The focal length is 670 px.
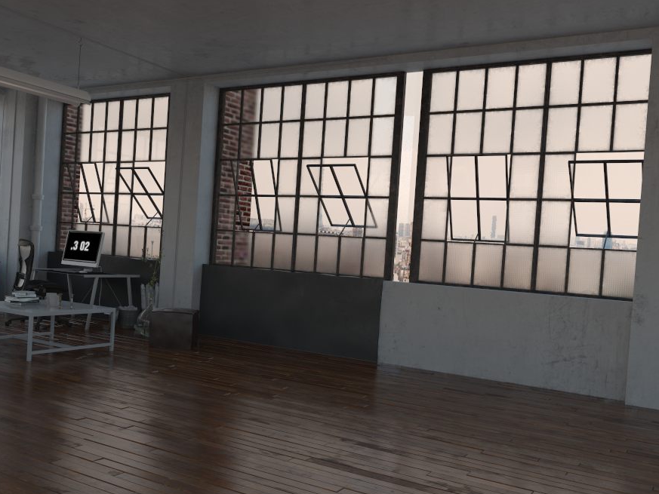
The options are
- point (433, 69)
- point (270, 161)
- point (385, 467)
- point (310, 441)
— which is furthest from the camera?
point (270, 161)

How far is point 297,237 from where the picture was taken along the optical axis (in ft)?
26.2

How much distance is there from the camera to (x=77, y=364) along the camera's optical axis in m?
5.95

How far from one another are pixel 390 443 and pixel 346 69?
180 inches

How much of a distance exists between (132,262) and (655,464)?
22.8ft

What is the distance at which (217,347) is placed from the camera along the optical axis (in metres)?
7.51

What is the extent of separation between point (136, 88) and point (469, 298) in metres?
5.27

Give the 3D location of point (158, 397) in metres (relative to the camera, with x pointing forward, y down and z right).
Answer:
(4.92, 1.12, -1.28)

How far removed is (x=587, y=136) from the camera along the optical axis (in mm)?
6414

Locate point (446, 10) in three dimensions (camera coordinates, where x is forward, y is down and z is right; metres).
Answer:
(5.74, -2.00, 0.99)

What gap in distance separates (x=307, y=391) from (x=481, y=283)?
234cm

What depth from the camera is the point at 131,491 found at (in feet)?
9.96

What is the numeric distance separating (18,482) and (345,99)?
5.69m

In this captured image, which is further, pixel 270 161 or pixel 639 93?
pixel 270 161

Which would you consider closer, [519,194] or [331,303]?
[519,194]

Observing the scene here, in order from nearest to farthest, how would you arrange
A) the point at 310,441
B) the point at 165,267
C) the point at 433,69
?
the point at 310,441, the point at 433,69, the point at 165,267

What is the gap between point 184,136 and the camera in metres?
8.50

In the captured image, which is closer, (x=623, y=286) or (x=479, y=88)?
(x=623, y=286)

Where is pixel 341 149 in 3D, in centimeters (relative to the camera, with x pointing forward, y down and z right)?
(773, -112, 14)

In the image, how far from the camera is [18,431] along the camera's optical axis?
3.81 meters

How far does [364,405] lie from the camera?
16.8 ft

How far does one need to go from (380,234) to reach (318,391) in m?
2.42

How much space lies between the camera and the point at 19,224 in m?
9.57
